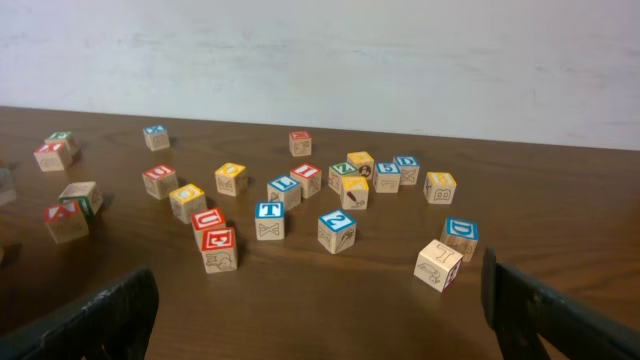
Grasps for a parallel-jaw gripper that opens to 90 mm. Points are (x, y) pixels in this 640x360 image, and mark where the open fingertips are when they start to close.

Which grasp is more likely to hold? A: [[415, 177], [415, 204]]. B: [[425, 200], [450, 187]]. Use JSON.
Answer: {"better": "B", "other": "slips"}

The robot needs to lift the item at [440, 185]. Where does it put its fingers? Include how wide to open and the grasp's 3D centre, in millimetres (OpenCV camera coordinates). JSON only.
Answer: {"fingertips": [[417, 196], [462, 196]], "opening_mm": 59, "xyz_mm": [160, 23, 421]}

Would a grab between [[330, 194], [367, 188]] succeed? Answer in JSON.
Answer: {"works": true}

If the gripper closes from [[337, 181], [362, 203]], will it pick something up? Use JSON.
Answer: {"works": false, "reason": "too_narrow"}

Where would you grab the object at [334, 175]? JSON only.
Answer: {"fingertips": [[321, 201], [376, 190]]}

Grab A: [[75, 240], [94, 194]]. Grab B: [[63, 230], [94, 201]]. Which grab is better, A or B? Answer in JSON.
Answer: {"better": "A", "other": "too_narrow"}

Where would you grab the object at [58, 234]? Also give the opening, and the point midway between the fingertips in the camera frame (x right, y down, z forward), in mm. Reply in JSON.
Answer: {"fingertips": [[42, 223], [107, 212]], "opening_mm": 64, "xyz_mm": [-274, 45, 366]}

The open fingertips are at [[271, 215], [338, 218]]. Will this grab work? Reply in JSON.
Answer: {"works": false, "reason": "slips"}

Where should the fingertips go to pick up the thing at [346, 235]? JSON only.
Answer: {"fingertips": [[315, 219], [359, 259]]}

